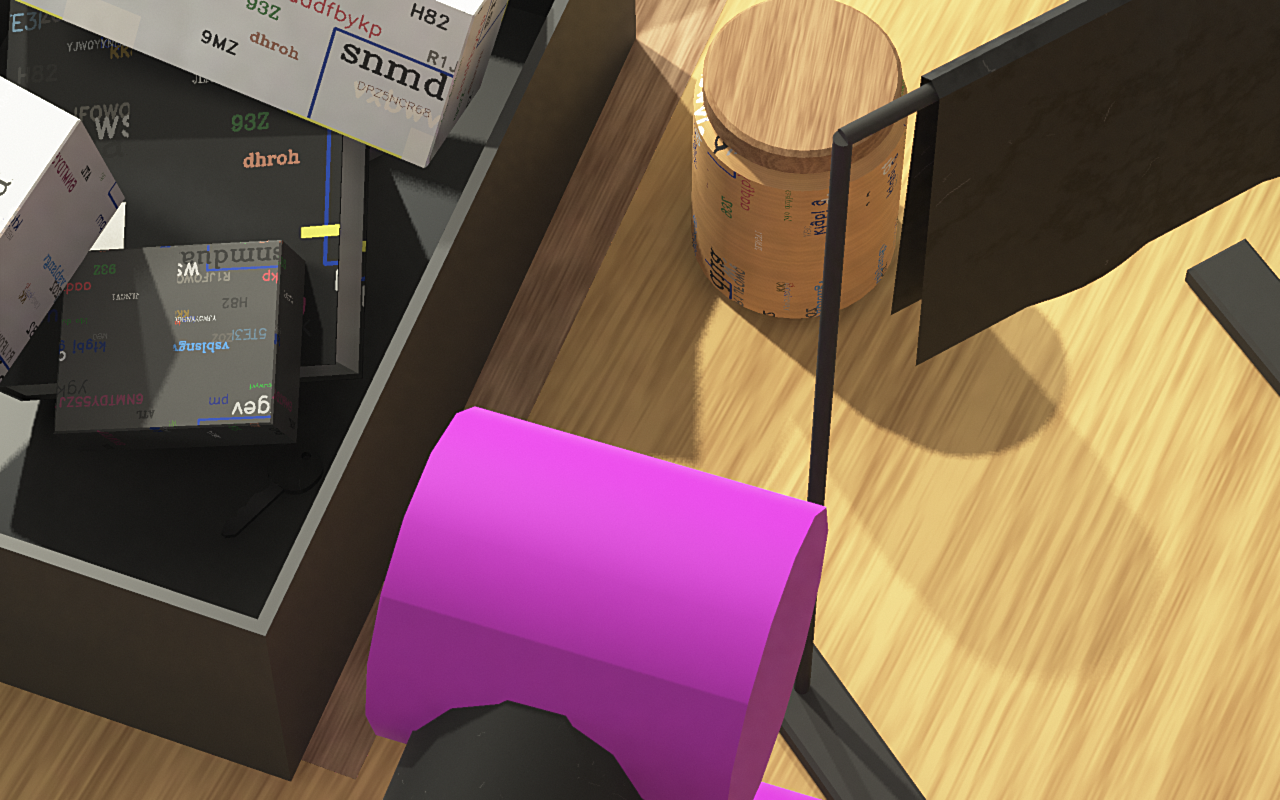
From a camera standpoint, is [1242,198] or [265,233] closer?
[265,233]

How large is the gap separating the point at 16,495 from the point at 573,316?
0.786 ft

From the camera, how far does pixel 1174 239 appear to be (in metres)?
1.64

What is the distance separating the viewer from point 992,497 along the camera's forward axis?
5.154 ft

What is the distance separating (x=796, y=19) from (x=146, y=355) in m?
0.29

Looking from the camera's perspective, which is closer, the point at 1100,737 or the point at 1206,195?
the point at 1206,195

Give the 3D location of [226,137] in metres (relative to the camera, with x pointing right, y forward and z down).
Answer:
(-0.163, 1.542, -0.104)

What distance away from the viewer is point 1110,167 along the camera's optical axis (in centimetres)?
129.5

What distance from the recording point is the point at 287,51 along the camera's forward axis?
59.55 inches

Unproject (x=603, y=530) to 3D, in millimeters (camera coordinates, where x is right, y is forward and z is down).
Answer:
(-10, 1071, 36)

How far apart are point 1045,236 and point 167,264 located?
37.1 centimetres

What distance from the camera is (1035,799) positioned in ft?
4.92

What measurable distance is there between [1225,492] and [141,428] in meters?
0.43

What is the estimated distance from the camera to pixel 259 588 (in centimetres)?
154.6

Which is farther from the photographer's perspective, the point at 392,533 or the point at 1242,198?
the point at 1242,198

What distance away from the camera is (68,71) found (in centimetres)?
157.3

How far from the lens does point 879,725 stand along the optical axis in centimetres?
151.8
